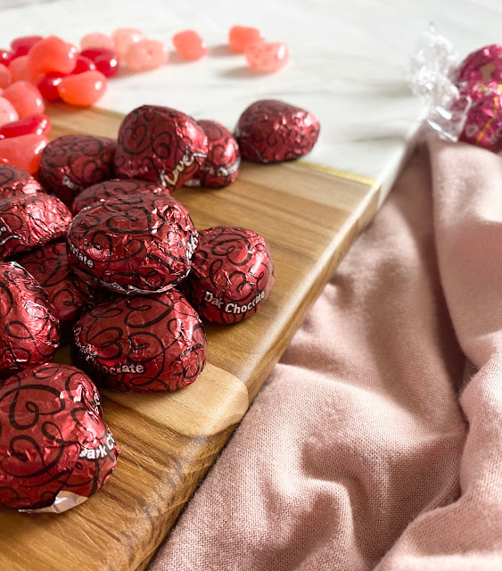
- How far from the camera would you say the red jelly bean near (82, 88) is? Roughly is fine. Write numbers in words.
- Three hundred eighteen millimetres
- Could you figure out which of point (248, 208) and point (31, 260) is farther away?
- Point (248, 208)
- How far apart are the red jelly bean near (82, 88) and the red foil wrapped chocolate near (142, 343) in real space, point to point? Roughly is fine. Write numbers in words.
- One hundred thirty-five millimetres
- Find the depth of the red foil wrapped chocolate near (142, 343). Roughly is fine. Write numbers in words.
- Two hundred seventeen millimetres
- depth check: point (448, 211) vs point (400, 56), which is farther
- Point (400, 56)
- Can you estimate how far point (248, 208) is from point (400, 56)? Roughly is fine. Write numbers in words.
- One hundred forty millimetres
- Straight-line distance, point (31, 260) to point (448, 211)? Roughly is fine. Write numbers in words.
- One hundred twenty-six millimetres
